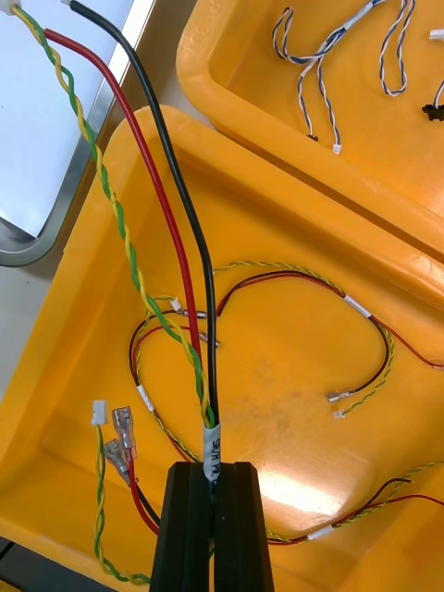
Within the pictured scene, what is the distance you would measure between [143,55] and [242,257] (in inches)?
5.73

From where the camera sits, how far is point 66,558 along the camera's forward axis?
26.0cm

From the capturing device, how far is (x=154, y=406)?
0.294 metres

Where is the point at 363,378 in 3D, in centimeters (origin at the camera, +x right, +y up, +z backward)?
(11.4, -6.4, -27.8)

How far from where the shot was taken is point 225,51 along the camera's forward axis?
186 mm

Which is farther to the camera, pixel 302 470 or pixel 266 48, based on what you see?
pixel 302 470

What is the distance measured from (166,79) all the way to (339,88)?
0.361ft

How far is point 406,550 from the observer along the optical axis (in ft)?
0.950

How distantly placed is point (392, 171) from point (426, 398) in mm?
172

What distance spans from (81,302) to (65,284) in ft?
0.076

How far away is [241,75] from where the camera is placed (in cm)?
22.8

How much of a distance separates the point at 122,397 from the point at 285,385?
0.131 m

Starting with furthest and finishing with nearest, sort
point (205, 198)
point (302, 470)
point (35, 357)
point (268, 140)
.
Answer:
point (302, 470)
point (205, 198)
point (35, 357)
point (268, 140)

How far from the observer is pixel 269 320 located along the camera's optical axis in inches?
10.62

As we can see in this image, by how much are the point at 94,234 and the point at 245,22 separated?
141 millimetres

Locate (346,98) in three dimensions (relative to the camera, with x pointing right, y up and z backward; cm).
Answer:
(8.3, 12.4, -22.7)

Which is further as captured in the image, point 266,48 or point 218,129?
point 266,48

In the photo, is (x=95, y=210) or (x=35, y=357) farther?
(x=35, y=357)

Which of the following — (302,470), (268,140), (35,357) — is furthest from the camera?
(302,470)

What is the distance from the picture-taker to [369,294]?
260mm

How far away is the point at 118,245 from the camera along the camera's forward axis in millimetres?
235

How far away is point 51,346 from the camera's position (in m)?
0.215

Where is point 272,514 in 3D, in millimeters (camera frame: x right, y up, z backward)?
(51, -192, -316)
